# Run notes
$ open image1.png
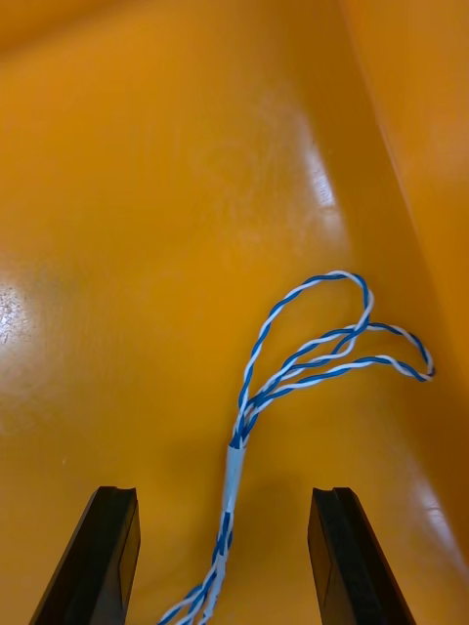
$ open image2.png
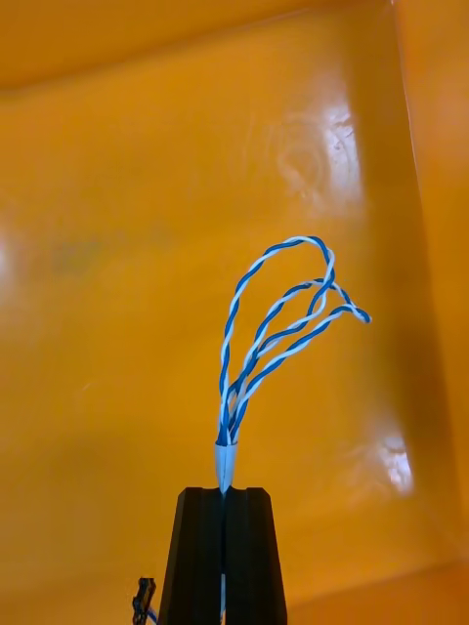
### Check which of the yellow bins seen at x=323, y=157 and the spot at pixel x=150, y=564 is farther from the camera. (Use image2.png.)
The spot at pixel x=150, y=564

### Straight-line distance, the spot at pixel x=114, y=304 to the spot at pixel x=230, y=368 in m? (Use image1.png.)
0.040 metres

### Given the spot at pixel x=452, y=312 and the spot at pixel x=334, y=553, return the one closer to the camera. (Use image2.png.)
The spot at pixel x=452, y=312

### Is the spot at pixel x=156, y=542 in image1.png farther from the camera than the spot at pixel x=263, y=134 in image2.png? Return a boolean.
False

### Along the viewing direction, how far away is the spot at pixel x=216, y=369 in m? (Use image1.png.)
0.117 metres

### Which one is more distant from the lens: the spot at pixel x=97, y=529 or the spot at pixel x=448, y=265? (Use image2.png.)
The spot at pixel x=97, y=529

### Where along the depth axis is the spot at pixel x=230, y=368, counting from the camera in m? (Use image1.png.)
0.117 metres

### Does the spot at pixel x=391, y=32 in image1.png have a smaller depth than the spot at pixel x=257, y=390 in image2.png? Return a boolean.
True

